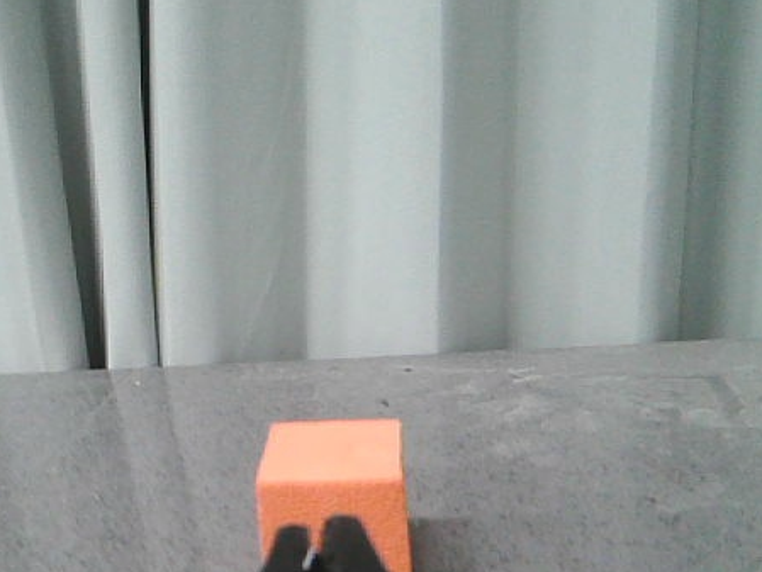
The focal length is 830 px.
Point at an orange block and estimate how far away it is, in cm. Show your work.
Position in the image: (323, 469)
Edge pixels: (259, 513), (407, 507)
Span in pixels = sqrt((407 - 259)^2 + (513 - 507)^2) = 148 px
Physical span: about 5.7 cm
Depth = focal length * physical span / span in pixels = 830 * 5.7 / 148 = 32.0 cm
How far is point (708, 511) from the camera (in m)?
0.41
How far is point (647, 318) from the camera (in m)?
0.67
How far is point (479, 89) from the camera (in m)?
0.62
